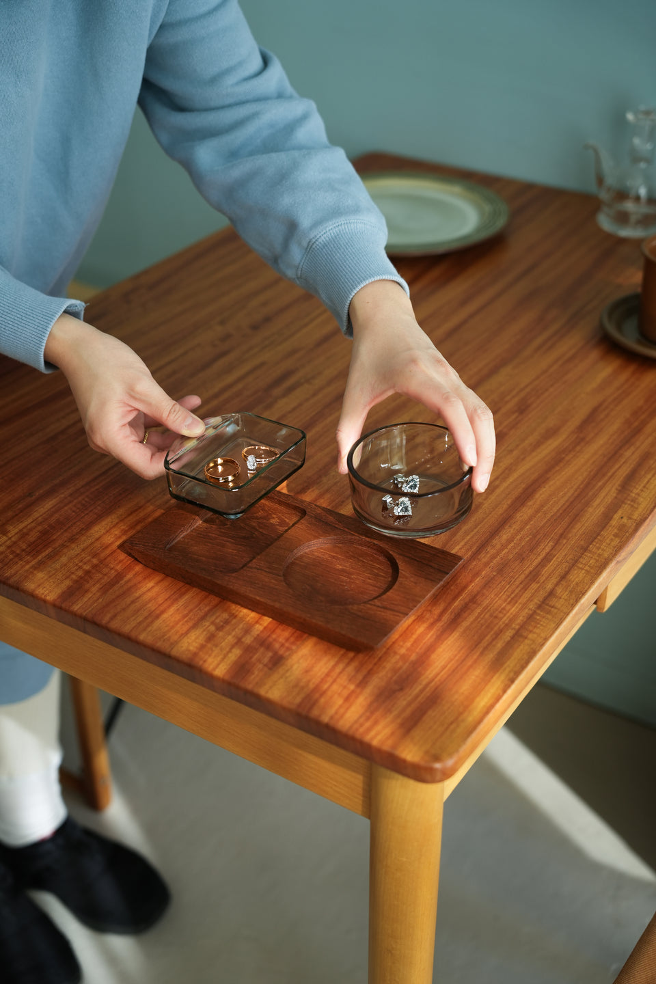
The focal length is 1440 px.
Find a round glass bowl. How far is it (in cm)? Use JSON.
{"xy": [409, 480], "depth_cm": 104.9}
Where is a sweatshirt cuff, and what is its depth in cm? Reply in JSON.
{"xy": [345, 266], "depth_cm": 111.9}
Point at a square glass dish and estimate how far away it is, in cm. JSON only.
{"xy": [233, 462], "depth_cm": 104.0}
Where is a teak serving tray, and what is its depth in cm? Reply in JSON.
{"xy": [298, 566], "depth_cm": 99.3}
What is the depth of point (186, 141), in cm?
126.1
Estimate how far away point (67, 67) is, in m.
1.18
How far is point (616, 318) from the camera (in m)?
1.28
